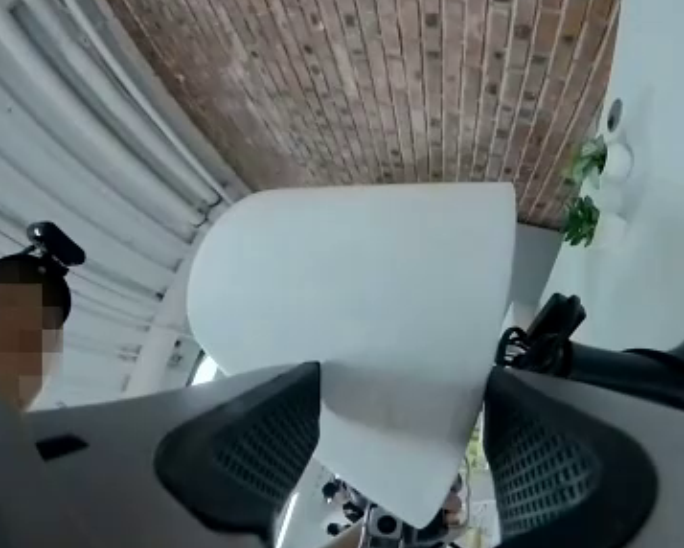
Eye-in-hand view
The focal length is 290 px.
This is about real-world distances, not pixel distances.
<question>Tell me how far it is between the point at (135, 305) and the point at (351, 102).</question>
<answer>213.8 centimeters</answer>
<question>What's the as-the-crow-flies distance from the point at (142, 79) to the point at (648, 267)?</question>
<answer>201.6 centimeters</answer>
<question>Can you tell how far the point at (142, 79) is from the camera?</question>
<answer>121.4 centimeters</answer>
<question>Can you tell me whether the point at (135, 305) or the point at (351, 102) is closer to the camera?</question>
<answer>The point at (351, 102)</answer>
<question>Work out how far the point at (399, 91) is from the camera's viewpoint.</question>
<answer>83.1 centimeters</answer>
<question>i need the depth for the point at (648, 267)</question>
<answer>21.1 centimeters</answer>
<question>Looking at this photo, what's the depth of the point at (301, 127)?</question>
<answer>123.8 centimeters</answer>
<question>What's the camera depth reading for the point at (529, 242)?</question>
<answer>107.0 centimeters</answer>
